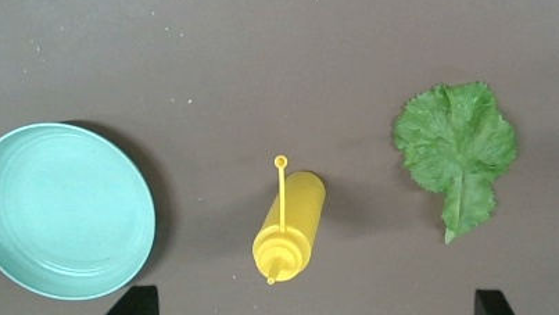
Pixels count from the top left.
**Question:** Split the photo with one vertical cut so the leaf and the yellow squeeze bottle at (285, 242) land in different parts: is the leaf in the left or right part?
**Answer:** right

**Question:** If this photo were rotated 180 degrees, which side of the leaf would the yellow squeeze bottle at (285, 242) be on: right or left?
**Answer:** right

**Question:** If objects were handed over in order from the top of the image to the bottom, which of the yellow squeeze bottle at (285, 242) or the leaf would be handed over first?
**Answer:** the leaf

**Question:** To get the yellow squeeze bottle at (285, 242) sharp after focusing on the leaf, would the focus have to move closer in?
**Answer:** yes

